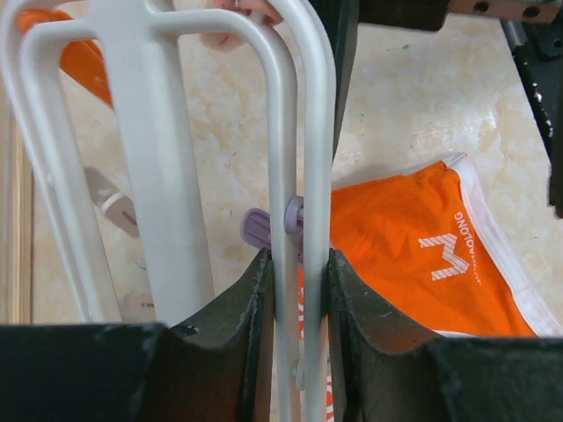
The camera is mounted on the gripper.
What distance separates the point at [377, 40] from the camera?
339 millimeters
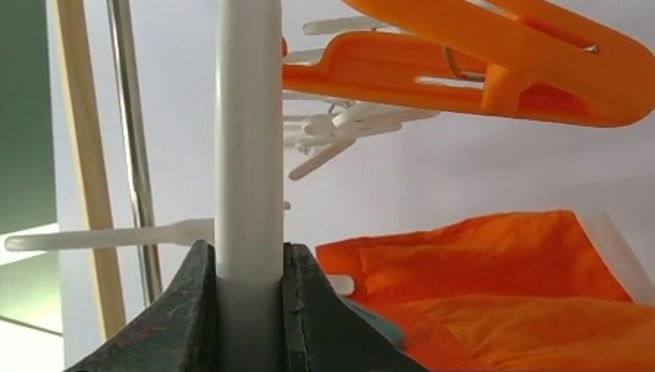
What distance separates the point at [198, 134] from the camera?
649 millimeters
